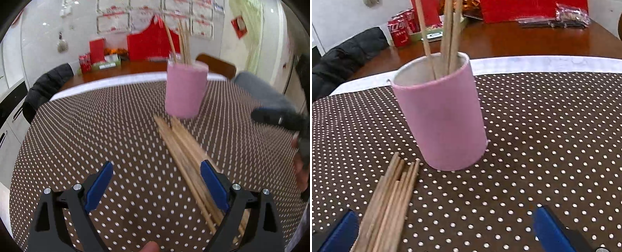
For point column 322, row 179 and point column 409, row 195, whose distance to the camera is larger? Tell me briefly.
That would be point column 322, row 179.
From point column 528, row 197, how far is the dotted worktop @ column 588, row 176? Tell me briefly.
About 69mm apart.
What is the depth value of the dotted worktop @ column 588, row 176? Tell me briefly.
It's 198mm away.
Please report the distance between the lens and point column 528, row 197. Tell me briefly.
The depth is 197mm.
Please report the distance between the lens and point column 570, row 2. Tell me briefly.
Point column 570, row 2 sits about 641mm away.
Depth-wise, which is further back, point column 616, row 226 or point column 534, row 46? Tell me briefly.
Farther: point column 534, row 46
